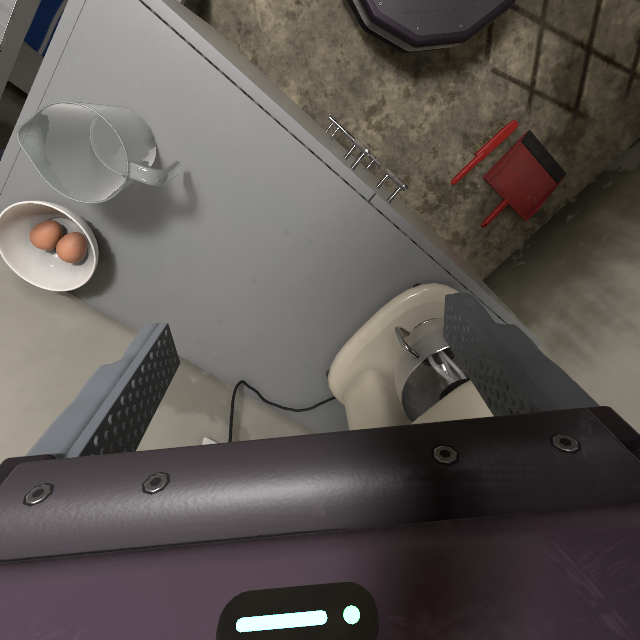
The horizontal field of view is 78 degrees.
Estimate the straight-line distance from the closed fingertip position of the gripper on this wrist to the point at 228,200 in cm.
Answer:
57.1

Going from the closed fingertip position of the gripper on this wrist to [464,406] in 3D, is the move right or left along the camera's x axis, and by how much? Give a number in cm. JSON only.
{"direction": "right", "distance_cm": 20.7}

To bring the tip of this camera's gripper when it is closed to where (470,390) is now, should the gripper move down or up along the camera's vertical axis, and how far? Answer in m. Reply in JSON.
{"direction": "down", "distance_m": 0.097}

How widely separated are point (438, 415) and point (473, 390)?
63mm

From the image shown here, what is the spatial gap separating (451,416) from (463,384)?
55 millimetres

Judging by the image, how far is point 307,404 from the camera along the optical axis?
90.9cm

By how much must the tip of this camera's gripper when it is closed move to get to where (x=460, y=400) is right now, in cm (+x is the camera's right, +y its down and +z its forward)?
(20.5, 11.1, 40.4)

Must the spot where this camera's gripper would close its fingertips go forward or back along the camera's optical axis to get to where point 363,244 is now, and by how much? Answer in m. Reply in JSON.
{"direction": "forward", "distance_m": 0.560}

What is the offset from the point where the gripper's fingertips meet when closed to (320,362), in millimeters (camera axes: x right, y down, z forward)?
(6, 87, 688)

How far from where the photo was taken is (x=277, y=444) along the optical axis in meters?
0.07

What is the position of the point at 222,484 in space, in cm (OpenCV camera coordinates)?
(-1.7, 2.8, 6.8)

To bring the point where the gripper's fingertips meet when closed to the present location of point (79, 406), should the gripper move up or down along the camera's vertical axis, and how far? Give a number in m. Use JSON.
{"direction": "down", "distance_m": 0.021}

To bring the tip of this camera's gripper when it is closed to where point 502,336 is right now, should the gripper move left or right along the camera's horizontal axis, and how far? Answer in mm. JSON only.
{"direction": "right", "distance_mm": 62}

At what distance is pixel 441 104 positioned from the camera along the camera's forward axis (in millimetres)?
1372

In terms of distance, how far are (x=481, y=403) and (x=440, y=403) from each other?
70mm

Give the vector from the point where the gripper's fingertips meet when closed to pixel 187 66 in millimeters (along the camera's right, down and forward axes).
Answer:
(-188, -372, 414)

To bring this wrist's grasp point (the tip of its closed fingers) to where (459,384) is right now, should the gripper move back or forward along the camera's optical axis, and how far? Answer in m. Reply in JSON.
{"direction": "forward", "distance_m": 0.451}

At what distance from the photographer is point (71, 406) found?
11.4 cm

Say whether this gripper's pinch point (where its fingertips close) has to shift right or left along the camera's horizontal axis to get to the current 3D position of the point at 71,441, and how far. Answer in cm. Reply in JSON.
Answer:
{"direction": "left", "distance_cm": 5.8}

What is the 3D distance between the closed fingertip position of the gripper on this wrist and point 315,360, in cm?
68.9
